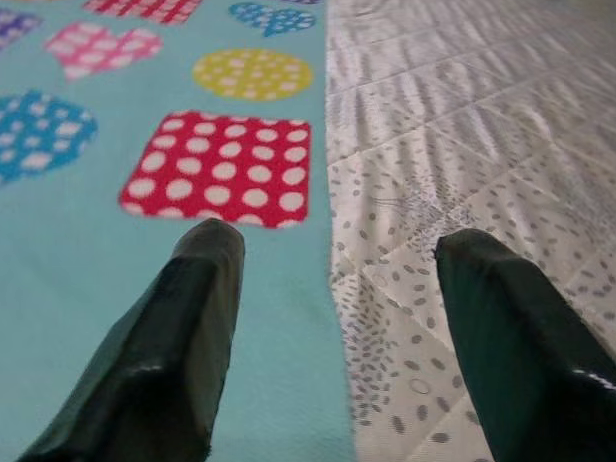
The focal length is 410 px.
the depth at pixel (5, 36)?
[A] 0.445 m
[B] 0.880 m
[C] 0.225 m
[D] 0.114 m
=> [A] 0.445 m
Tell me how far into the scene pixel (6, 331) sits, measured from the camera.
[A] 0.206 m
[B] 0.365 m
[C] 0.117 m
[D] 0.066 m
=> [A] 0.206 m
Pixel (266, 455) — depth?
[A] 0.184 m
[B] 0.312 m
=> [A] 0.184 m
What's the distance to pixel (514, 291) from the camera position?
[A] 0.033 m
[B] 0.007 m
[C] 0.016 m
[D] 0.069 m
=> [D] 0.069 m
